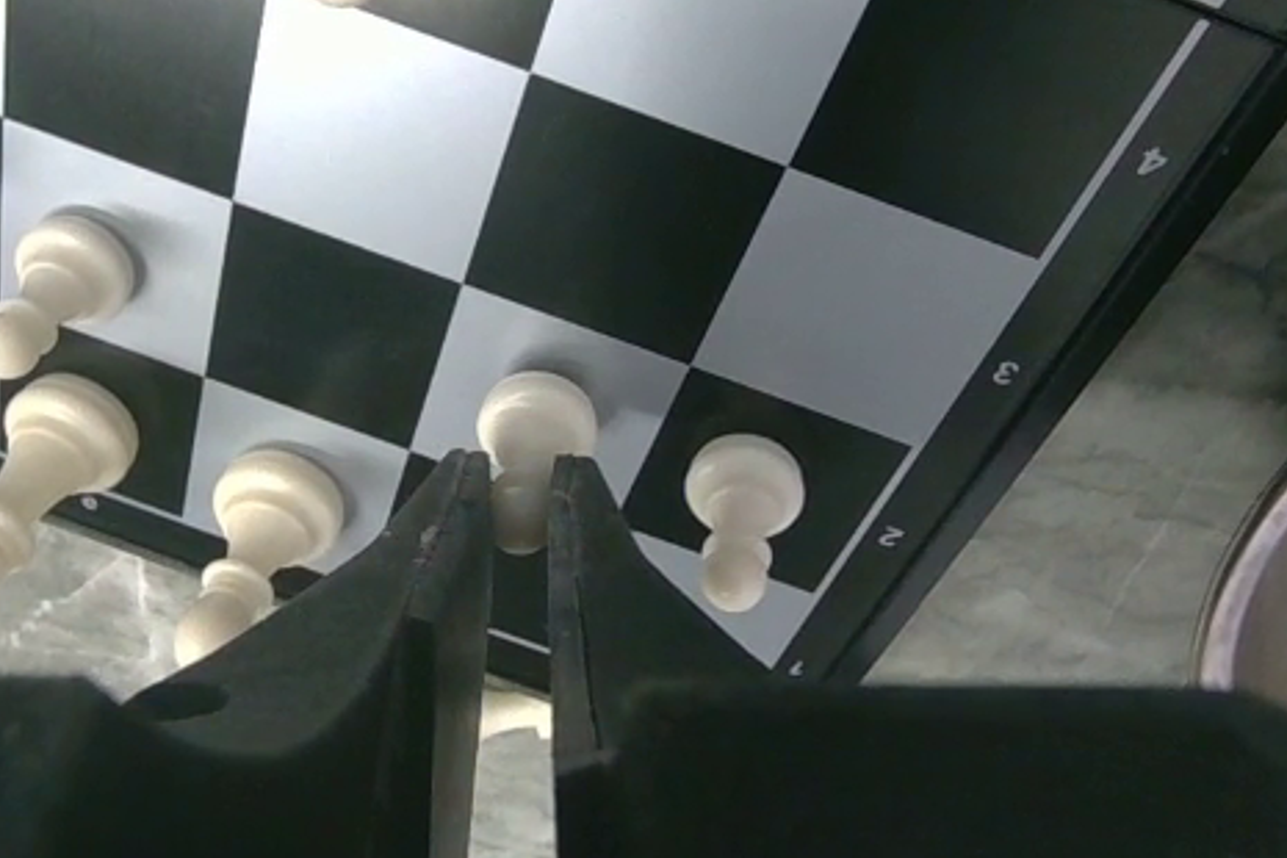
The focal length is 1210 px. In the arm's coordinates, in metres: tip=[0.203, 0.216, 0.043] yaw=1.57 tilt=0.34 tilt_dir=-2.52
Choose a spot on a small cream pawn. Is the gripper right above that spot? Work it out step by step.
Small cream pawn: at (532, 422)
Going straight down, the gripper lands at: (541, 408)
Offset right in the image ≈ -0.001 m
Offset up in the image ≈ -0.001 m
Image right, in the arm's axes = (cos(yaw), sin(yaw)) = (cos(1.57), sin(1.57)) = (0.001, 1.000)
Image up, in the arm's axes = (-sin(yaw), cos(yaw)) = (-1.000, 0.001)
Move = offset right · image right + offset up · image up = -0.001 · (0.001, 1.000) + (-0.001) · (-1.000, 0.001) = (0.001, -0.001) m
Target = tip + move = (0.203, 0.216) + (0.001, -0.001) = (0.204, 0.215) m
Length of the move = √(0.001² + (-0.001)²) = 0.001 m
Lined up (within 0.02 m)? 0.001 < 0.02, so yes
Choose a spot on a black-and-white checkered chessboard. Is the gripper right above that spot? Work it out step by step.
Black-and-white checkered chessboard: at (701, 289)
Going straight down, the gripper lands at: (541, 408)
Offset right in the image ≈ 0.019 m
Offset up in the image ≈ 0.018 m
Image right, in the arm's axes = (cos(yaw), sin(yaw)) = (cos(1.57), sin(1.57)) = (0.001, 1.000)
Image up, in the arm's axes = (-sin(yaw), cos(yaw)) = (-1.000, 0.001)
Move = offset right · image right + offset up · image up = 0.019 · (0.001, 1.000) + 0.018 · (-1.000, 0.001) = (-0.018, 0.019) m
Target = tip + move = (0.203, 0.216) + (-0.018, 0.019) = (0.185, 0.235) m
Length of the move = √((-0.018)² + 0.019²) = 0.026 m
Lined up (within 0.02 m)? 0.026 ≥ 0.02, so no
